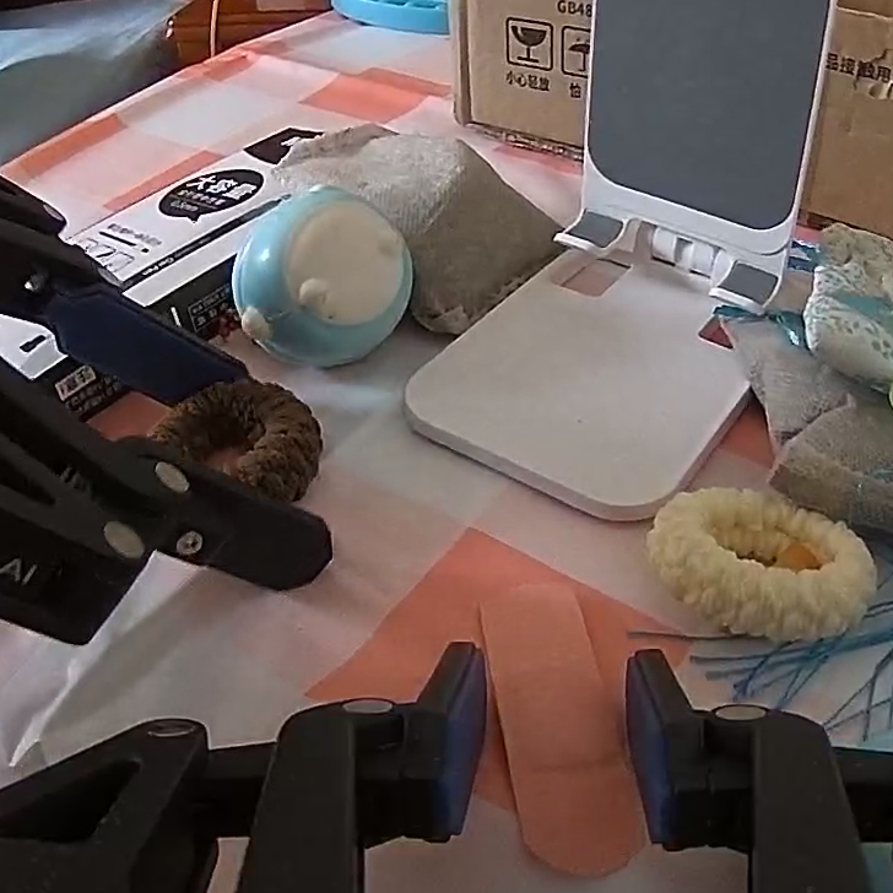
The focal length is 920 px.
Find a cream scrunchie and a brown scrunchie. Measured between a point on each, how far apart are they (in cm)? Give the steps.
Cream scrunchie: at (714, 546), depth ≈ 17.6 cm
Brown scrunchie: at (258, 434), depth ≈ 20.2 cm
Gap across the image ≈ 10.1 cm
Depth gap = 20.2 − 17.6 = 2.6 cm
Straight-line distance = √(gap across the image² + depth gap²) = √(10.1² + 2.6²) = 10.4 cm
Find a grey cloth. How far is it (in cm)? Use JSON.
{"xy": [476, 241], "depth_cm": 25.7}
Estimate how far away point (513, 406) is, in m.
0.224
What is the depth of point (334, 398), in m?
0.231
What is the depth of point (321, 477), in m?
0.210
